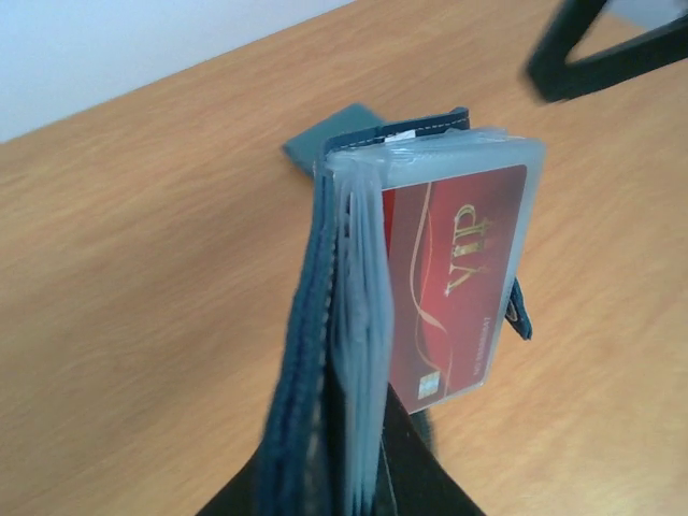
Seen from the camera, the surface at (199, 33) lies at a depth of 0.525 metres.
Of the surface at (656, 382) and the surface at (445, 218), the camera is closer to the surface at (445, 218).
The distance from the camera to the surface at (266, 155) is 0.459 metres.
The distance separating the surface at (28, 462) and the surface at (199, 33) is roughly 0.485 metres.
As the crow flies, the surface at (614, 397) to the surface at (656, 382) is 0.039 metres.
